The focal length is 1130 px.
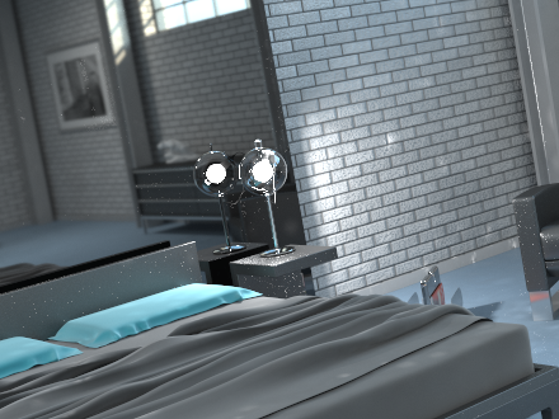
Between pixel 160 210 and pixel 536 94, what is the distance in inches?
116

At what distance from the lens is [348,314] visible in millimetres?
4255

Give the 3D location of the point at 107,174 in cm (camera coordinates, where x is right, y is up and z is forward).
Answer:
(-84, 17, 554)

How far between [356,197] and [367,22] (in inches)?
41.6

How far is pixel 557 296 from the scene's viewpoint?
585cm

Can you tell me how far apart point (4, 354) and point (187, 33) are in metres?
2.00

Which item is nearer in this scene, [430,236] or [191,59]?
[191,59]

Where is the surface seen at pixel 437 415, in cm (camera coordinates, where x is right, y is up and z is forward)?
(51, -66, 366)

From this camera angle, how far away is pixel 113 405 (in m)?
3.75

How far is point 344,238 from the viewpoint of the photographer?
6604 millimetres

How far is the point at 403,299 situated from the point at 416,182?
2.60 ft

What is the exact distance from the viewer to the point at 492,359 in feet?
12.5

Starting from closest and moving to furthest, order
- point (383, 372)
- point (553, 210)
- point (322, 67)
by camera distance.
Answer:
point (383, 372) < point (553, 210) < point (322, 67)

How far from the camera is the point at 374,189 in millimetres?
6733

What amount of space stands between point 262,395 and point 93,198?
7.10ft

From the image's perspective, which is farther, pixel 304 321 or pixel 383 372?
pixel 304 321

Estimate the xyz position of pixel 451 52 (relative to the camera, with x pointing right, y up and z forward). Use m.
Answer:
(1.10, 1.00, 7.11)

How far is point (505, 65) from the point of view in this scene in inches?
291

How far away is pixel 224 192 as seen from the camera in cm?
594

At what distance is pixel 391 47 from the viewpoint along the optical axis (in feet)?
22.4

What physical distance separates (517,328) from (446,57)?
137 inches

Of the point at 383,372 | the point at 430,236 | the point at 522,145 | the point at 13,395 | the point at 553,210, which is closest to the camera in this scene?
the point at 383,372

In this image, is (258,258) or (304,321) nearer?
(304,321)
